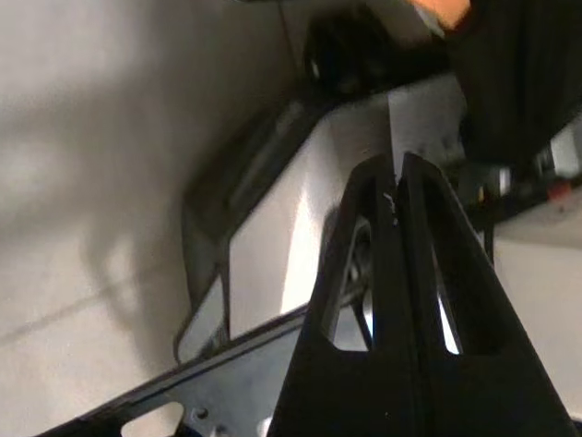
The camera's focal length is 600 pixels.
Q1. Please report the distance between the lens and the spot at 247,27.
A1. 749mm.

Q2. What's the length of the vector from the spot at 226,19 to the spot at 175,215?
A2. 288mm.

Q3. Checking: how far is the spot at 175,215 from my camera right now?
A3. 870mm.

